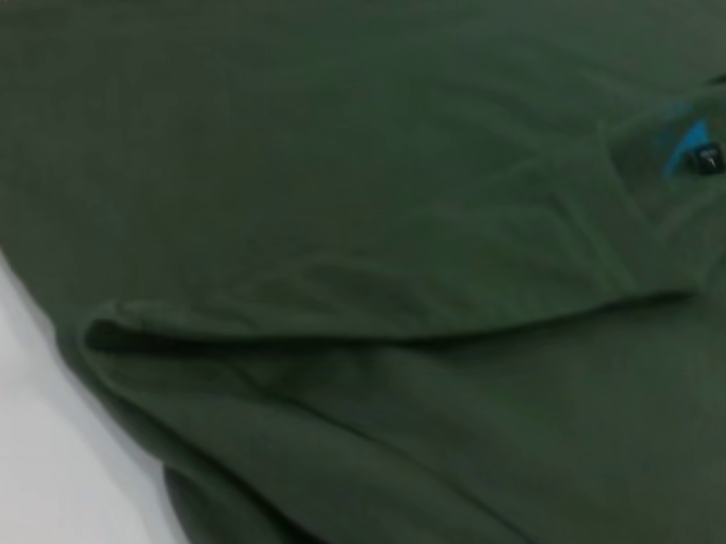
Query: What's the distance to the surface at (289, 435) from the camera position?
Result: 25.5 centimetres
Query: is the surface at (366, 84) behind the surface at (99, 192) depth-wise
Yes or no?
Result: yes
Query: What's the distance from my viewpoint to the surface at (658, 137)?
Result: 38.9 centimetres
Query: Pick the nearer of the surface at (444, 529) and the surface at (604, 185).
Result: the surface at (444, 529)
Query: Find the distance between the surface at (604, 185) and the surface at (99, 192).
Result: 19.4 centimetres
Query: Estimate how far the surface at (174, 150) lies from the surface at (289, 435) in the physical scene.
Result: 15.3 centimetres
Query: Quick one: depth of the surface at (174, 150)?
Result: 36.5 centimetres
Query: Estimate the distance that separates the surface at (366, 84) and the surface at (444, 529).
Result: 23.4 centimetres
